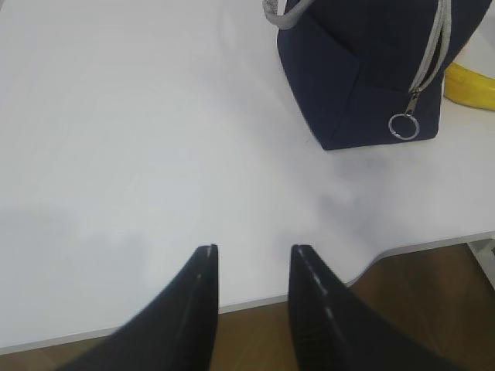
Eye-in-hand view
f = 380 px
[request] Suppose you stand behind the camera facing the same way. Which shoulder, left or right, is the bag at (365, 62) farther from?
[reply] Left
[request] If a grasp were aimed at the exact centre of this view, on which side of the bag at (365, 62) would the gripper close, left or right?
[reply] Left
